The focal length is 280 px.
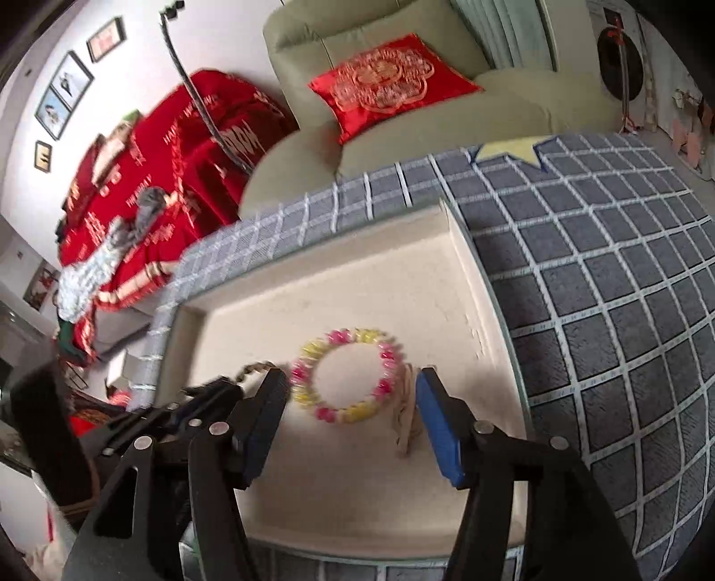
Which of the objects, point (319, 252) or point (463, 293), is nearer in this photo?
point (463, 293)

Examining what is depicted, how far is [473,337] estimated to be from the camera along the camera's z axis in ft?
0.501

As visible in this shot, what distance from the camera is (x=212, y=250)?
1.205ft

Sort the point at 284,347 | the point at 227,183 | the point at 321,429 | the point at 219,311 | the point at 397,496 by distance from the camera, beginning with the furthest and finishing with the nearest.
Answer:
1. the point at 227,183
2. the point at 219,311
3. the point at 284,347
4. the point at 321,429
5. the point at 397,496

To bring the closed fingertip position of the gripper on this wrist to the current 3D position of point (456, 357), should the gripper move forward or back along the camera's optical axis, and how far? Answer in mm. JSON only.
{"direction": "forward", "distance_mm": 22}

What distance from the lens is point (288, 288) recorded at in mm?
241

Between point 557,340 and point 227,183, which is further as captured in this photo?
point 227,183

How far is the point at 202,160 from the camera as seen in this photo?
2.108 ft

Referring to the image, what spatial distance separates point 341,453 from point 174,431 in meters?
0.113

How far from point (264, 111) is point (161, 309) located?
1120mm

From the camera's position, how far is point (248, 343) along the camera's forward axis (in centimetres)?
22.8

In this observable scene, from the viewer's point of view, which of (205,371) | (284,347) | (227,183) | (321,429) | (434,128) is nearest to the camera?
(321,429)

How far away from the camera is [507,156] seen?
8.70 inches

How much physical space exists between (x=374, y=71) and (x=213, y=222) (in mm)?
675

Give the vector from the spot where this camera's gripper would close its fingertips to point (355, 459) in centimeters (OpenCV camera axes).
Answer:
(0.2, 5.3, 1.2)

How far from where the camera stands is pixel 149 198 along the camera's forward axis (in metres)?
1.098

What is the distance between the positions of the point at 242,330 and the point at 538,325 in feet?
0.775

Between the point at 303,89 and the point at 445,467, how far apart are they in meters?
1.096

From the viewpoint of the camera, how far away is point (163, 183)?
1.162 meters

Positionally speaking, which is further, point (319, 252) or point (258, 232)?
point (258, 232)

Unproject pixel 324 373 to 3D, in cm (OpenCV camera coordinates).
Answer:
(-1.7, 4.6, 17.9)

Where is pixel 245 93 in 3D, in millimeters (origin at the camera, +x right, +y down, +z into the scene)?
(-510, -1030, 968)

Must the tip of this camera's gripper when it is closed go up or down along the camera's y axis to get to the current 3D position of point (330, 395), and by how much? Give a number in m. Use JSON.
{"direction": "down", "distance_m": 0.021}

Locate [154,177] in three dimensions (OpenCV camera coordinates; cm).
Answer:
(-110.2, -71.9, 113.4)

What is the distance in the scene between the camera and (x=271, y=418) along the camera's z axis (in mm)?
93

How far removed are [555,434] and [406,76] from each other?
0.800m

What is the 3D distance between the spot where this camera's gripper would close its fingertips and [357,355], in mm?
47
